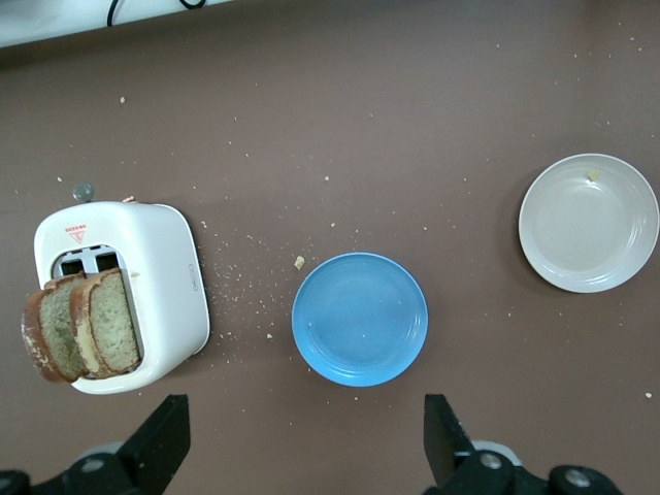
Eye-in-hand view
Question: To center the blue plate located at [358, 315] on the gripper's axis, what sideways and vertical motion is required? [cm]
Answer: 4.6 centimetres right; 6.9 centimetres down

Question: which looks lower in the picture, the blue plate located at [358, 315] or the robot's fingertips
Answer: the robot's fingertips

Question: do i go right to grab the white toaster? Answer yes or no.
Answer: no

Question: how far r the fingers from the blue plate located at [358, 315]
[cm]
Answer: approximately 43.6 centimetres

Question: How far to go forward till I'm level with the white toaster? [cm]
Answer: approximately 30.1 centimetres

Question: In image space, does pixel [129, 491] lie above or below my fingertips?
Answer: below

